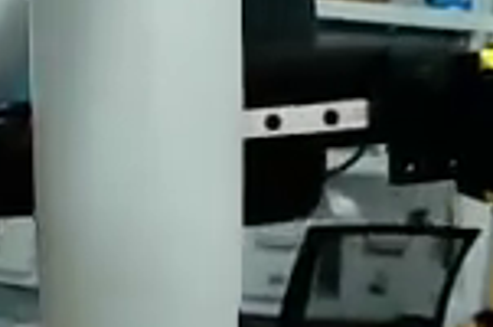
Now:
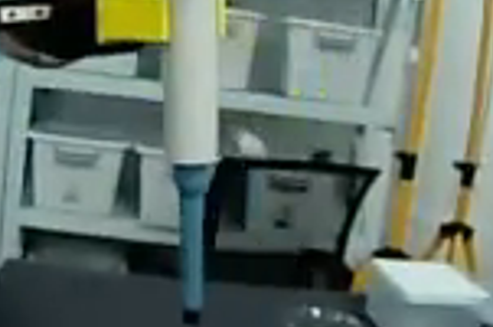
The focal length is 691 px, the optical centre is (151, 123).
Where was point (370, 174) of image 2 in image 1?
[470, 235]
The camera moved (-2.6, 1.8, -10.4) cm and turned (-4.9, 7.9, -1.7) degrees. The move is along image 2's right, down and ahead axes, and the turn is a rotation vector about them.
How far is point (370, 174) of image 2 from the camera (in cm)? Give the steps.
Match in image 1: (470, 235)
Lens distortion: too large to triangulate
Estimated depth ≈ 157.4 cm
